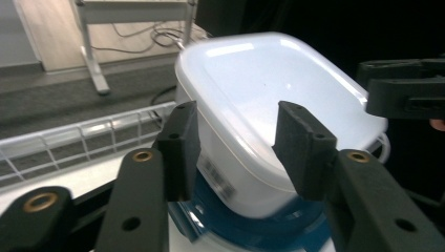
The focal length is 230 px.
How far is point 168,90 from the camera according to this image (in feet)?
5.288

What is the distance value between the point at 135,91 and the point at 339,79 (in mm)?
1448

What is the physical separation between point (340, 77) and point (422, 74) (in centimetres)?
9.4

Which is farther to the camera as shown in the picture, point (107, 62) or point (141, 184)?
point (107, 62)

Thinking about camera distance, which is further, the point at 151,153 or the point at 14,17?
the point at 14,17

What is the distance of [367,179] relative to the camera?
6.2cm

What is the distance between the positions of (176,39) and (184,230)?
84.24 inches

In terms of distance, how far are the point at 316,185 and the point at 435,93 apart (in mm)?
116

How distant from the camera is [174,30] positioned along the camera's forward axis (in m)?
2.161

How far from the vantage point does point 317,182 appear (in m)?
0.081

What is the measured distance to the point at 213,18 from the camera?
1721 mm

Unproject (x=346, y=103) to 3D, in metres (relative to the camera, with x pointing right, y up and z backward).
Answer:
(0.131, 0.024, -0.242)

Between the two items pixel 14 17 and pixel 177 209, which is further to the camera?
pixel 14 17

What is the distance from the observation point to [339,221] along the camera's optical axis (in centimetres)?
6.9

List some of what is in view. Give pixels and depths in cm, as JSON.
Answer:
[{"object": "barcode label", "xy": [218, 174], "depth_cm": 16.4}]

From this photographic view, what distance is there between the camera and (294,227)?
157 millimetres

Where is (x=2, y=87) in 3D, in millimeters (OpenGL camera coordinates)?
(-1208, 212, -1244)

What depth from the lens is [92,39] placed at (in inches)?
68.77
